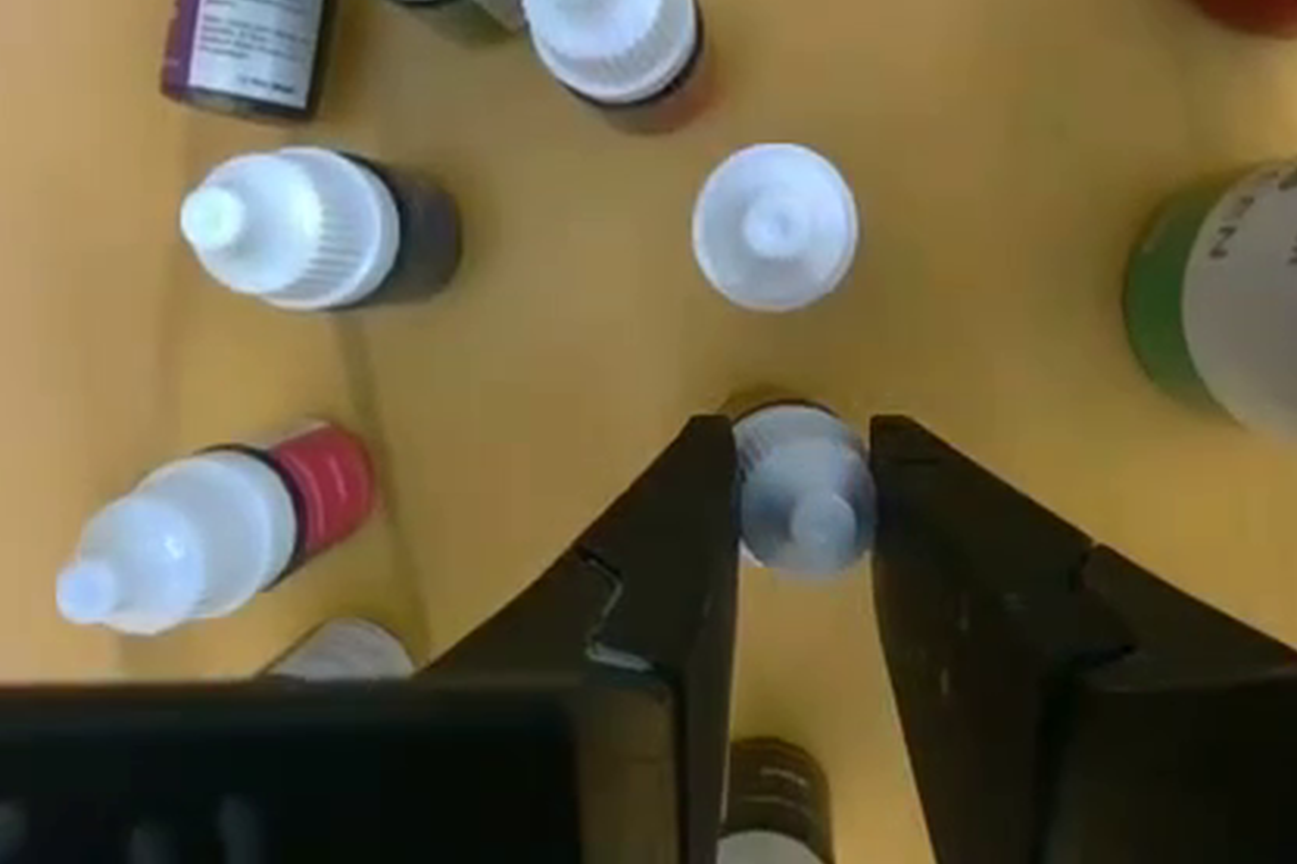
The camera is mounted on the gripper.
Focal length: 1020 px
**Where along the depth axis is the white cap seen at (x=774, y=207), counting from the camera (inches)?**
3.8 in.

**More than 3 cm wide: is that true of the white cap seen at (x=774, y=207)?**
No.

